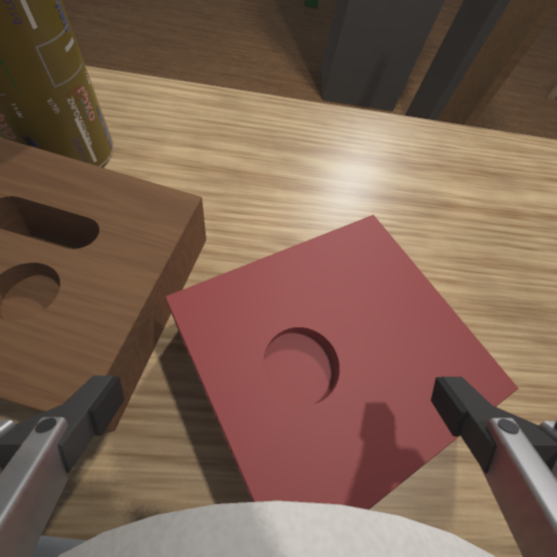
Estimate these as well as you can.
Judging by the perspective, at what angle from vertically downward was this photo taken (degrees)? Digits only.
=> 30
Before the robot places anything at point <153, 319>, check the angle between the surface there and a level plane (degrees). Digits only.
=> 90
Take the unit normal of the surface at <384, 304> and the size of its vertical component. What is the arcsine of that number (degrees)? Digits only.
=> 90
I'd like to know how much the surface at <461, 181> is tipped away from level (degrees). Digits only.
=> 0
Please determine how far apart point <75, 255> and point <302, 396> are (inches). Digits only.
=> 5
